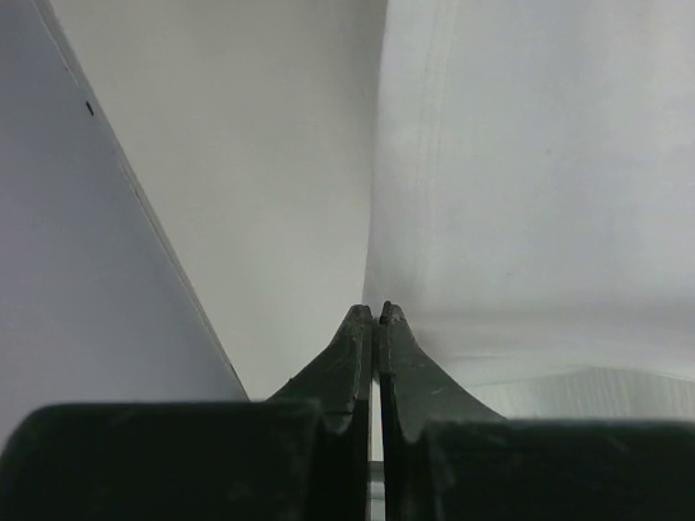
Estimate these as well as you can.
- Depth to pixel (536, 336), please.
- 21.8 centimetres
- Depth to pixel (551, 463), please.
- 3.1 centimetres
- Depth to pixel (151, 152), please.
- 26.5 centimetres
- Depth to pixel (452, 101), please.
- 18.4 centimetres
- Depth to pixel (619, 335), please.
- 20.9 centimetres
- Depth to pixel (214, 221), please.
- 27.4 centimetres
